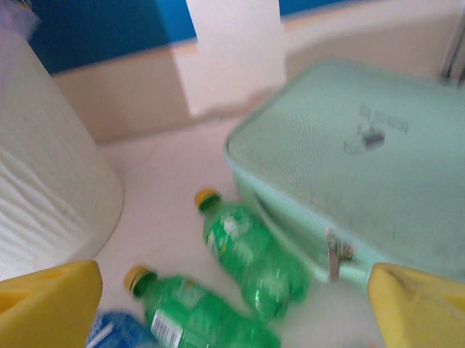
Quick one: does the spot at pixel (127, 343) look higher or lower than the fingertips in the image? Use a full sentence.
In the image, the spot at pixel (127, 343) appears lower than the fingertips.

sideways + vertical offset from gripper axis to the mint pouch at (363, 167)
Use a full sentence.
In the gripper's own frame, pointing the fingers straight at the mint pouch at (363, 167) calls for a shift of 118 mm to the right and 39 mm down.

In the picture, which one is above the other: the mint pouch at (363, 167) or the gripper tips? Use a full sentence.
The mint pouch at (363, 167) appears above the gripper tips in the picture.

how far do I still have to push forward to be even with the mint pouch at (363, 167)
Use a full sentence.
The mint pouch at (363, 167) lies ahead of the gripper tips, along the gripper axis, by 167 mm.

